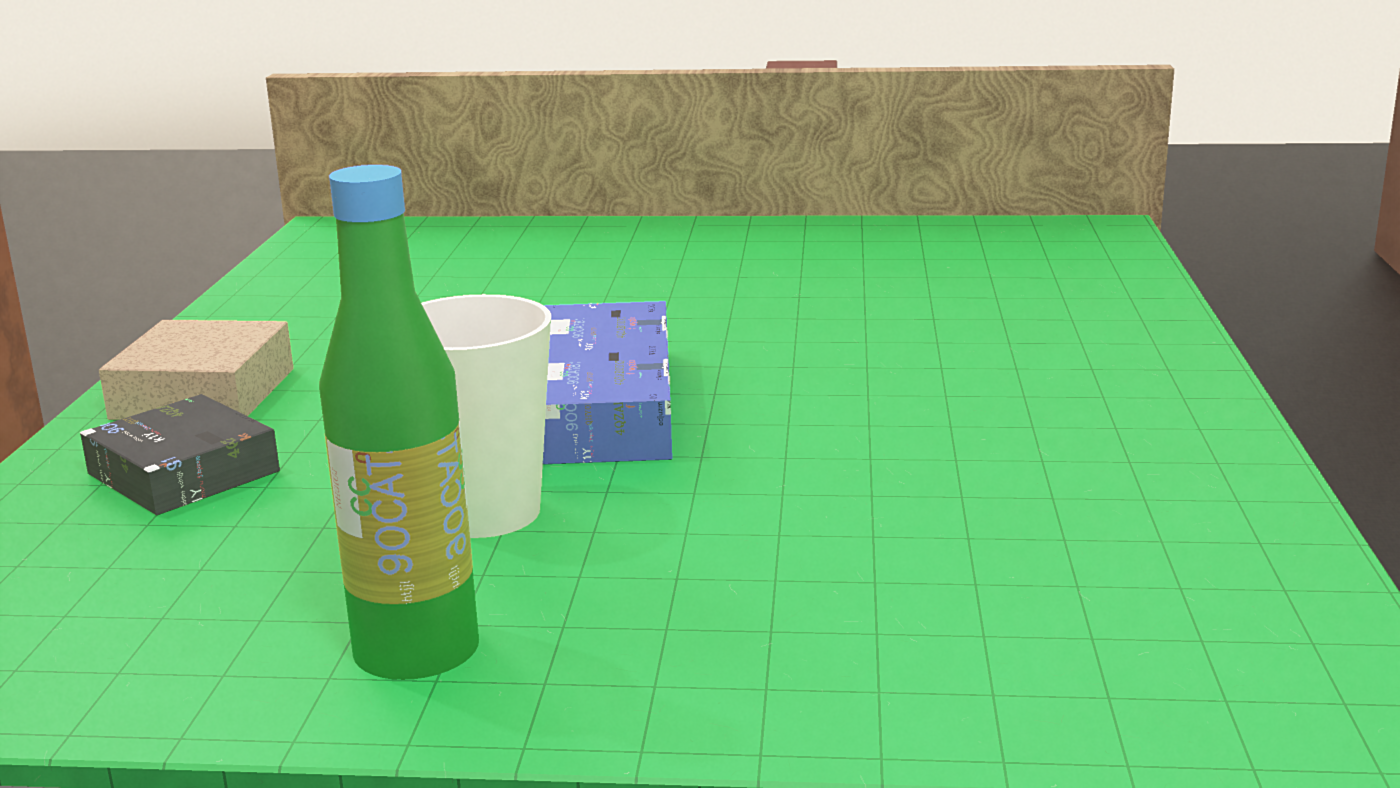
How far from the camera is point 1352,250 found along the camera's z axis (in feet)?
13.552

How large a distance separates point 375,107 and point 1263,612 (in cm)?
95.8

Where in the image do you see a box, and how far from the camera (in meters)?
(608, 384), 0.952 meters

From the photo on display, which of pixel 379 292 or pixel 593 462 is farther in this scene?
pixel 593 462

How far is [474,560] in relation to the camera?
0.830 m

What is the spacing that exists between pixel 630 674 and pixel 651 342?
33.9 cm

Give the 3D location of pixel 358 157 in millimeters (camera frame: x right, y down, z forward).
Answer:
(-317, -220, 1455)

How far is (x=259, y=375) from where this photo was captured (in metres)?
1.041

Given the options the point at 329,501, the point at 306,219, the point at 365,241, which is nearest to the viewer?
the point at 365,241

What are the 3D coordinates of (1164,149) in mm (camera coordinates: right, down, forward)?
(412, -217, 1389)

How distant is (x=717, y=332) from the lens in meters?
1.151

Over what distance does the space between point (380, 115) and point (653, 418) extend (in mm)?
632

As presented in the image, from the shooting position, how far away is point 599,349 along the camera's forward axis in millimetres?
1009

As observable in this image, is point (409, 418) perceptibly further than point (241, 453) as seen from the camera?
No

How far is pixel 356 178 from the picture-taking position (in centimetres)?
65.6

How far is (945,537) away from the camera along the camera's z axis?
0.840 metres

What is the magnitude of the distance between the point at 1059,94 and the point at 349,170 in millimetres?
865

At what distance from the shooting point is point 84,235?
4.583 meters
